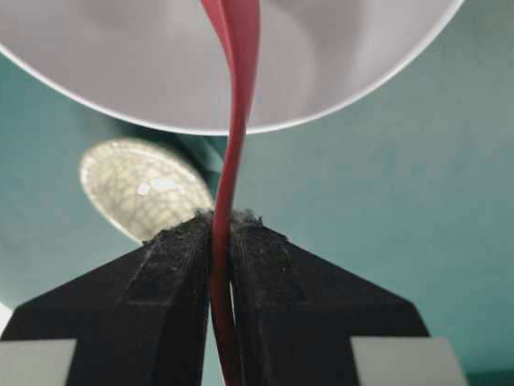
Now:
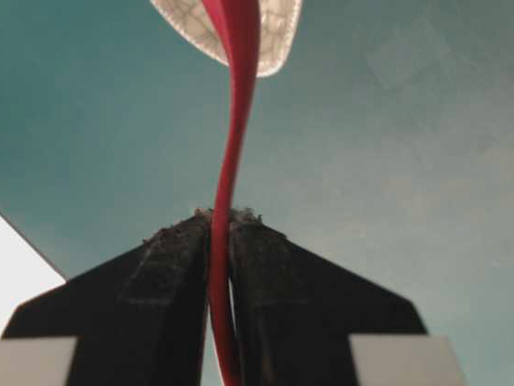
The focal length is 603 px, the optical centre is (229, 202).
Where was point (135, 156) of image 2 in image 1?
[86, 246]
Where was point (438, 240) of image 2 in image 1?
hidden
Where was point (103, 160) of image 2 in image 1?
[59, 245]
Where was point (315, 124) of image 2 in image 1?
hidden
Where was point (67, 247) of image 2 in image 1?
[27, 286]
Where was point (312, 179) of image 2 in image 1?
hidden
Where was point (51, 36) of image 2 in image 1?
[19, 178]
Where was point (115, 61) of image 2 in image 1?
[72, 198]
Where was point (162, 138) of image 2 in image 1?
[108, 240]
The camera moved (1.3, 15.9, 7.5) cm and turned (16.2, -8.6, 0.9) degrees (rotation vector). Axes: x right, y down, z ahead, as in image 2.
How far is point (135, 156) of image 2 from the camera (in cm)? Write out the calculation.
Match in image 1: (86, 246)
Lens distortion: small
Without the rotation = (86, 246) rotated by (-16.2, 8.6, -0.9) degrees = (176, 425)
Shift in y = 425 - 156 = 269 px
Pixels from centre = 425 - 202 = 223 px
Depth = (focal length × move down - pixels from centre × move ahead) / shift = (603 × 15.9 - 223 × 7.5) / 269 = (9587.7 - 1672.5) / 269 = 7915.2 / 269 = 29.4 cm
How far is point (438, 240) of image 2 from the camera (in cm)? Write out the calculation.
Match in image 1: hidden, so can't triangulate
Depth by eye ≈ 27.1 cm
